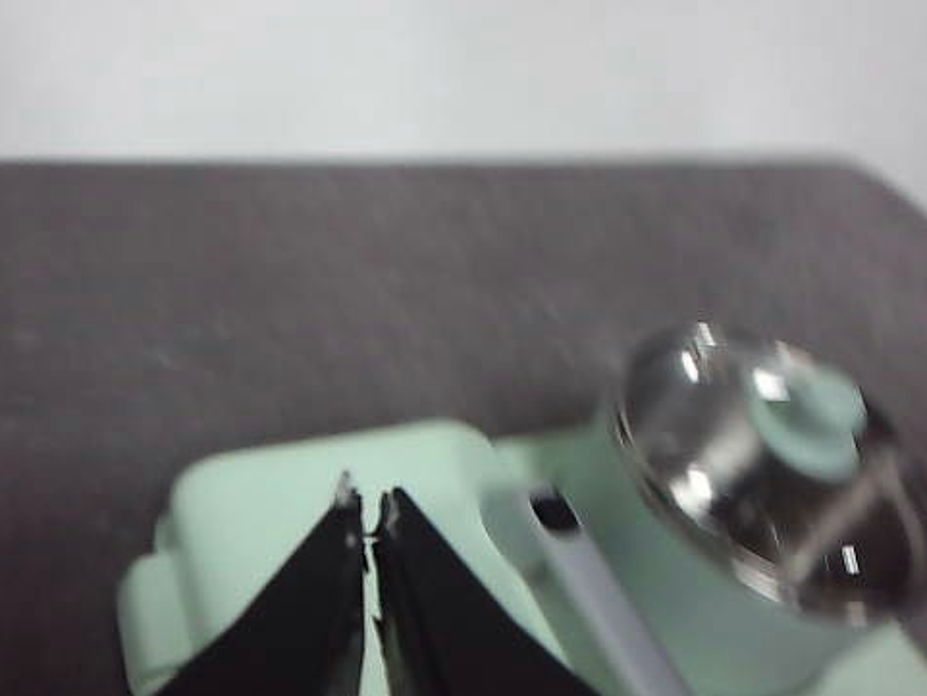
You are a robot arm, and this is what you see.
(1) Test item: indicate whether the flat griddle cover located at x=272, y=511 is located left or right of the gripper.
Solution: Left
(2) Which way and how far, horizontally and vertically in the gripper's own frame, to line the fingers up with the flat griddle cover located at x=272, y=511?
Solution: Left 45 millimeters, down 144 millimeters
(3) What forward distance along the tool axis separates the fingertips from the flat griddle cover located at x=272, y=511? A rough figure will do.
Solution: Roughly 220 millimeters
